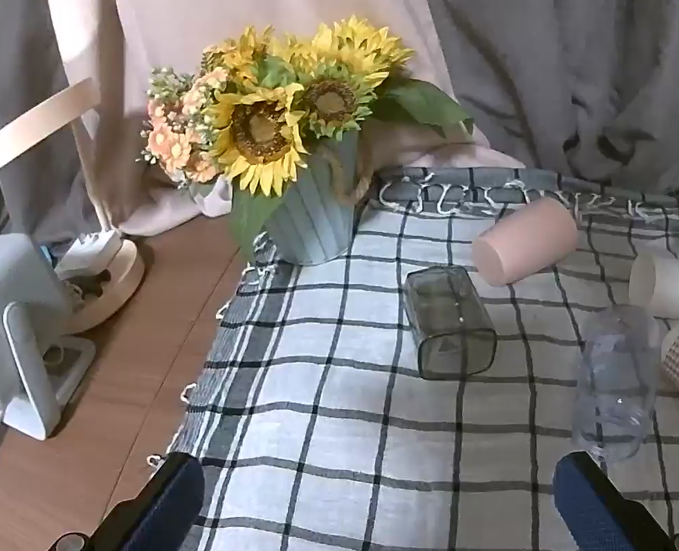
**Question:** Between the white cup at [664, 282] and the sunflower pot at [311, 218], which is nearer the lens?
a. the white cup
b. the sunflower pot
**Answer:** a

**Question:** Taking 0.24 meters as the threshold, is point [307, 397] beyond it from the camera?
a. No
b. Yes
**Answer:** b

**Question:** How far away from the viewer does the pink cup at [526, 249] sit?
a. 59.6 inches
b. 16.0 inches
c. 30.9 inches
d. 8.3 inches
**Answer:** b

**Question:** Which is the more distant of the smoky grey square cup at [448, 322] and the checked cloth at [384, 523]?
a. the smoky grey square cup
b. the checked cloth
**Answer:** a

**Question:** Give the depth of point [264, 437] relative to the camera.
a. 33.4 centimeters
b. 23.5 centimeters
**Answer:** a

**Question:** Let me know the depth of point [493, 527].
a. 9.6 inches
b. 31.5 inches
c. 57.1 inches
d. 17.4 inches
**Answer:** a

